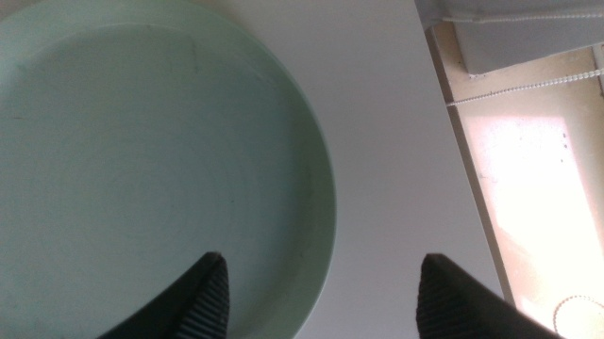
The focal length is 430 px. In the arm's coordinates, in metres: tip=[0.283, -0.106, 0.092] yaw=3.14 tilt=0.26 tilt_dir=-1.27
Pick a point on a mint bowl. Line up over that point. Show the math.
Mint bowl: pixel (142, 161)
Where the gripper would land: (330, 221)
Gap right in the picture ≈ -0.086 m
Gap up in the picture ≈ 0.027 m
Picture right, in the arm's axes = (cos(yaw), sin(yaw)) = (cos(3.14), sin(3.14)) = (-1.000, 0.002)
Picture up, in the arm's axes = (-sin(yaw), cos(yaw)) = (-0.002, -1.000)
Move = gap right · picture right + gap up · picture up = -0.086 · (-1.000, 0.002) + 0.027 · (-0.002, -1.000) = (0.086, -0.027) m
New position = tip + move = (0.283, -0.106) + (0.086, -0.027) = (0.369, -0.133) m
Length of the move = √(0.086² + (-0.027)²) = 0.090 m
Lined up to begin with (within 0.02 m)? 0.090 ≥ 0.02, so no
